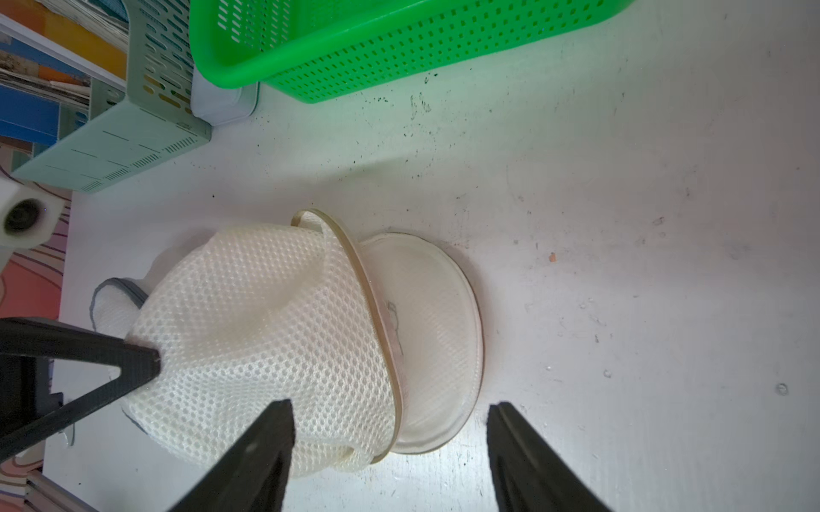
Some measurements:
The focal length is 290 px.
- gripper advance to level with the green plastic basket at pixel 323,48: 16.7 cm
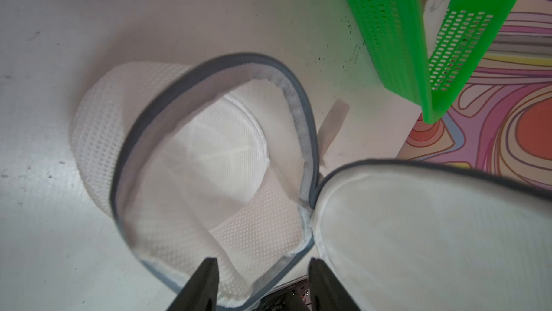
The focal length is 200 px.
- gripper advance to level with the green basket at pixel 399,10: 14.5 cm
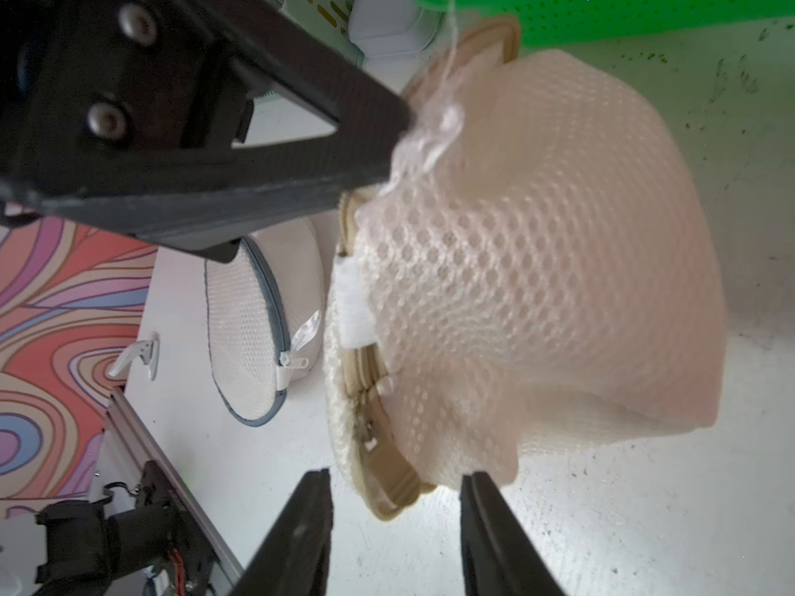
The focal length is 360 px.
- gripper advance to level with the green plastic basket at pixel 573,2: 17.3 cm
